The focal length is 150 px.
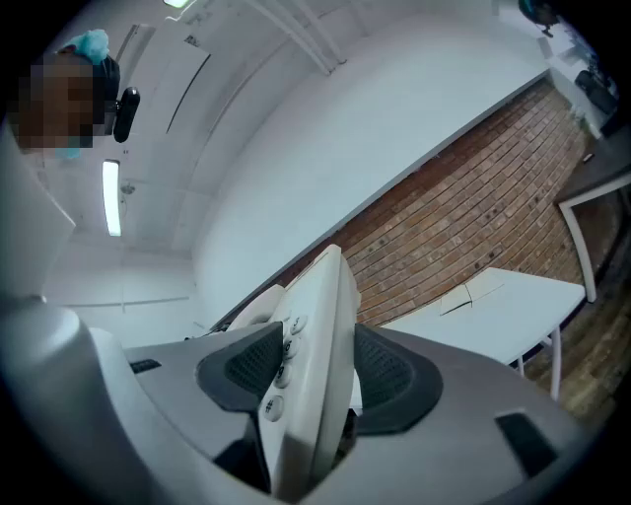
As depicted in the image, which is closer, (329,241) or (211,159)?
(329,241)

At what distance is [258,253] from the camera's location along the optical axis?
1326 millimetres

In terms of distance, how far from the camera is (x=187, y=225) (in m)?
2.22

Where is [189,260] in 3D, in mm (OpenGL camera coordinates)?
(-2812, -212, -2711)

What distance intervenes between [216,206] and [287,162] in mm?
1530

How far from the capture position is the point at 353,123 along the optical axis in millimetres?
830

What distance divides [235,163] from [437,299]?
100.71 inches

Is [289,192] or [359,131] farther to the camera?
[289,192]

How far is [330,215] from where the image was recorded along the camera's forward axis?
0.92m

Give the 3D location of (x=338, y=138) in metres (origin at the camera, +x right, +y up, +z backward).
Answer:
(0.152, 0.789, -0.892)

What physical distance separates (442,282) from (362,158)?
2.832ft

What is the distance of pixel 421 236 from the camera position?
2.467 feet

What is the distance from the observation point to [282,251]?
1.15 m

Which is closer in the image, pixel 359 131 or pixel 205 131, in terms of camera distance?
pixel 359 131

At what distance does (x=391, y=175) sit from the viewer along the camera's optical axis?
0.72 metres

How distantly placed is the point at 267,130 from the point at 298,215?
3.999 feet

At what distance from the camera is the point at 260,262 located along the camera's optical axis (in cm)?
130.4
